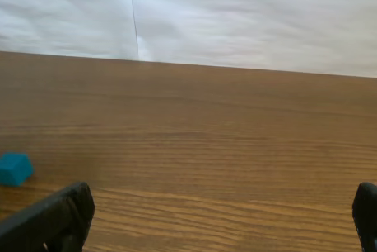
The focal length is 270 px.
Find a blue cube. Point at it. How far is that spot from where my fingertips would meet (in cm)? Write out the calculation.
Where the fingertips would meet: pixel (223, 196), depth ≈ 9.9 cm
Blue cube: pixel (12, 169), depth ≈ 30.3 cm
Ahead = object depth - fingertip depth = 30.3 - 9.9 = 20.4 cm
Right of the fingertips ≈ -23.8 cm
Down from the fingertips ≈ 3.3 cm
Distance = sqrt(ahead^2 + right^2 + down^2) = sqrt(20.4^2 + (-23.8)^2 + 3.3^2) = 31.5 cm
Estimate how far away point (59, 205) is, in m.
0.08
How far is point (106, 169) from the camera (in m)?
0.34
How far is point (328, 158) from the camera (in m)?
0.38
